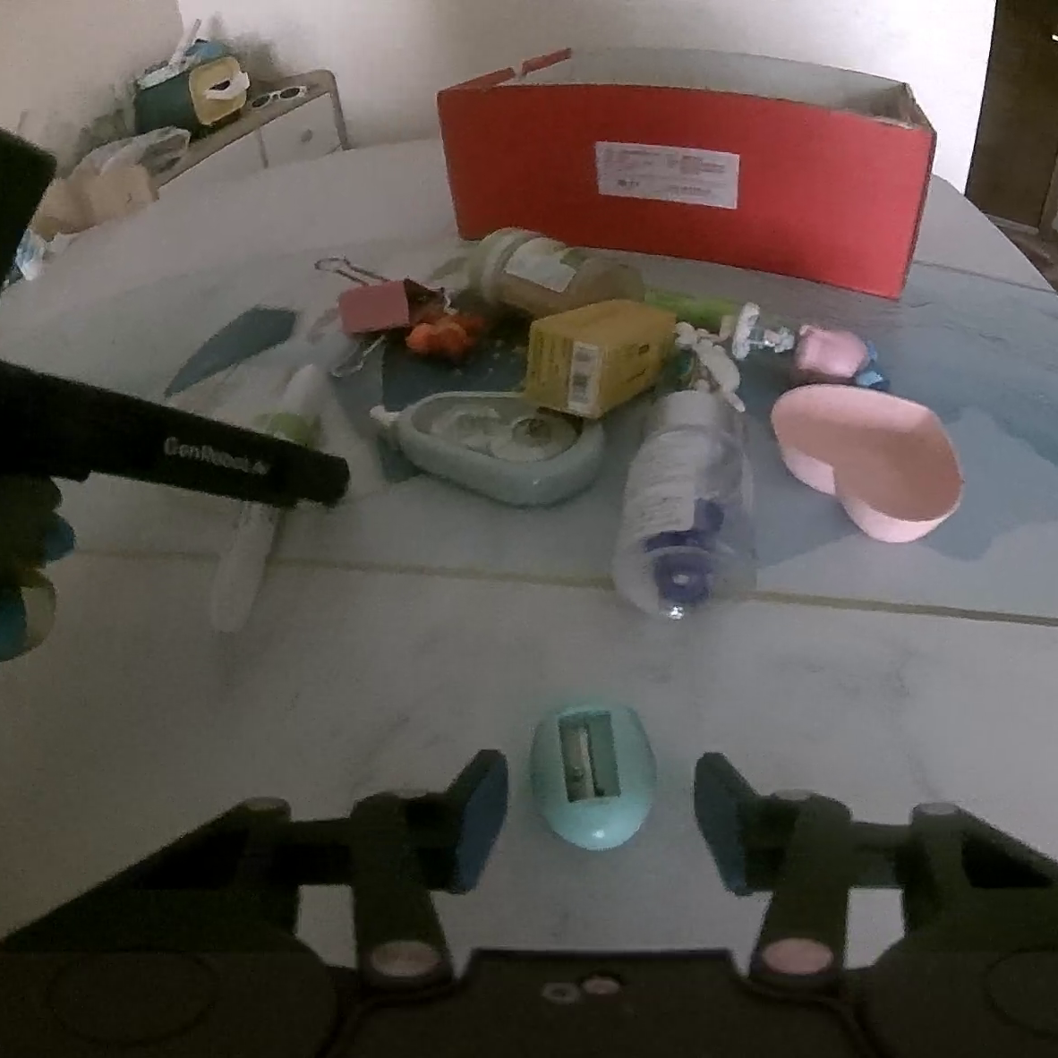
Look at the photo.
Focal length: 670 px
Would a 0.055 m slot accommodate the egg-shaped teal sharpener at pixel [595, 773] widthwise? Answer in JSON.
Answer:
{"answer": true}
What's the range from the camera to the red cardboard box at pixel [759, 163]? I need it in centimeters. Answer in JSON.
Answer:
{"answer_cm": 27.5}
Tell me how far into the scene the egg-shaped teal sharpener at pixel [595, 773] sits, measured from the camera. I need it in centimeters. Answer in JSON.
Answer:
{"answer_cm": 14.8}
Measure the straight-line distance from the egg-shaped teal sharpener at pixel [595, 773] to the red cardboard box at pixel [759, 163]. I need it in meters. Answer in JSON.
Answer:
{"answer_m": 0.302}
